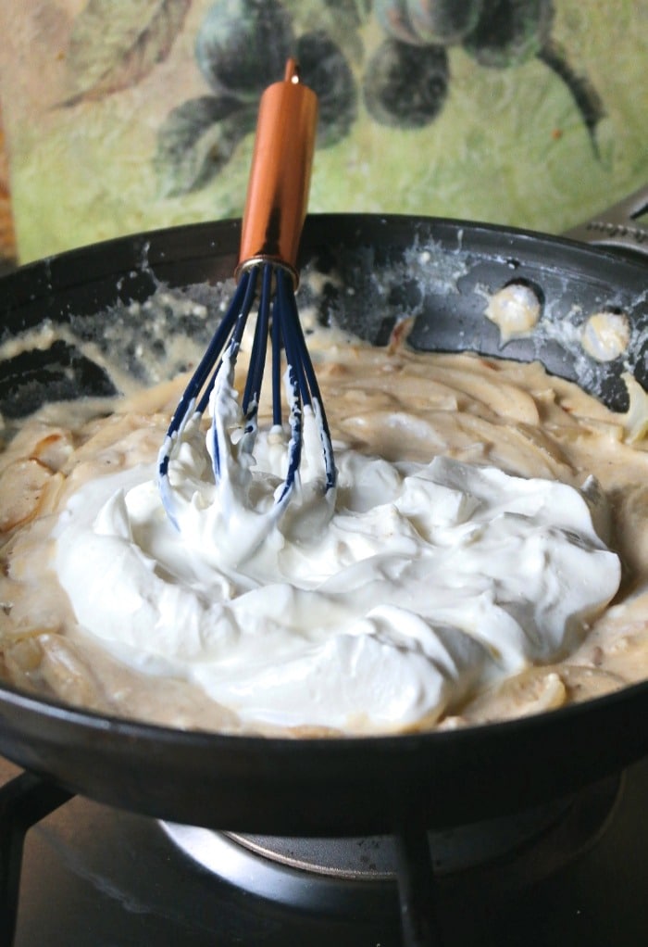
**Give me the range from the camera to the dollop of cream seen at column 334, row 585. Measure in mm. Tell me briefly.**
Looks like 470 mm.

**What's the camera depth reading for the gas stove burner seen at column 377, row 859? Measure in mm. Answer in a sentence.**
The gas stove burner seen at column 377, row 859 sits about 457 mm away.

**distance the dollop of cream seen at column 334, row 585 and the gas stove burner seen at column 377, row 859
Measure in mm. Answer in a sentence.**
That's roughly 83 mm.

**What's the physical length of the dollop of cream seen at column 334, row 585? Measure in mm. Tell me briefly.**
Roughly 172 mm.

